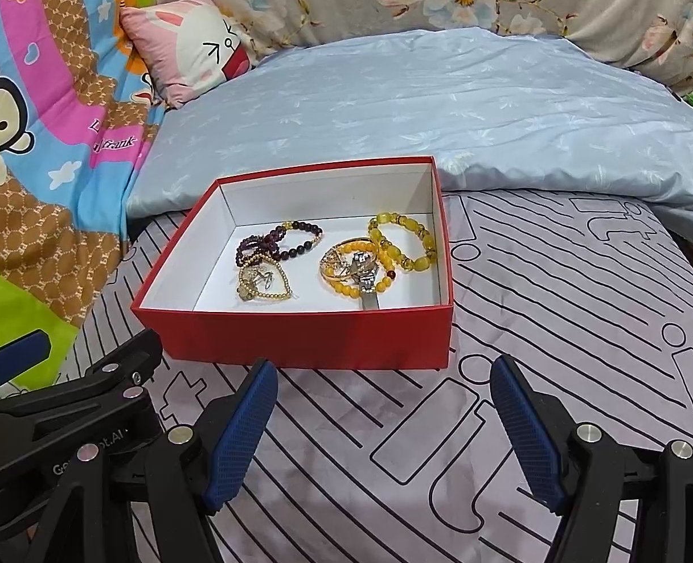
[request] is point column 528, row 289 more distant from the lens than point column 232, row 264
Yes or no?
[reply] No
[request] is point column 365, row 351 more distant from the lens than point column 528, row 172
Yes or no?
[reply] No
[request] is point column 561, row 211 more distant from the lens than point column 591, row 435
Yes or no?
[reply] Yes
[request] What's the as-the-crow-flies distance from point column 561, row 211 to point column 365, row 351? A rough figure will do.
[reply] Around 26 cm, point to point.
[request] Along the viewing direction, how far away is point column 550, row 205? A rough figure will do.
[reply] 33 cm from the camera.
